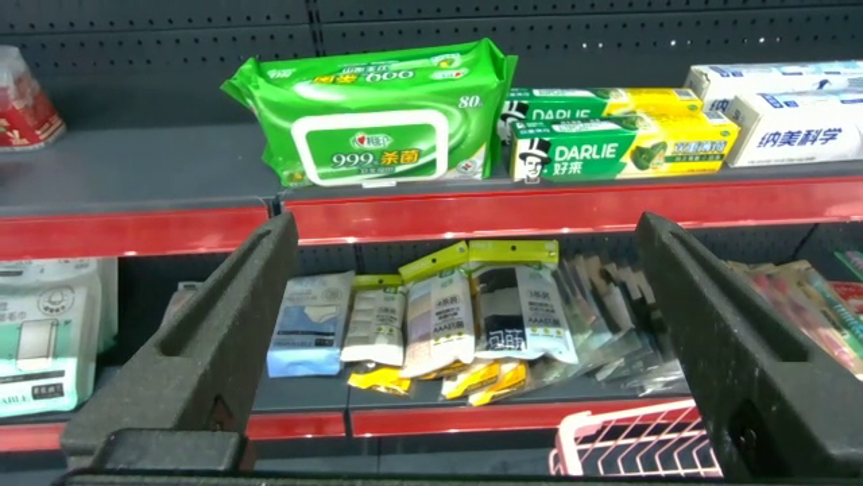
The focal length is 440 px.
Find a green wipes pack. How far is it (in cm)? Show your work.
Location: (379, 116)
Edge pixels: (263, 127), (500, 107)
Apparent span = sqrt((500 - 263)^2 + (127 - 107)^2) = 238 px
Physical span ≈ 18.0 cm
Distance from the camera = focal length * physical span / apparent span = 440 * 18.0 / 238 = 33.3 cm
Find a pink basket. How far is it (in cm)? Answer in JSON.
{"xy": [645, 440], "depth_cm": 79.9}
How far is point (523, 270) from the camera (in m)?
0.793
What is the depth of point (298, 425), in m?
0.712
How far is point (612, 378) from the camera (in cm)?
78.7
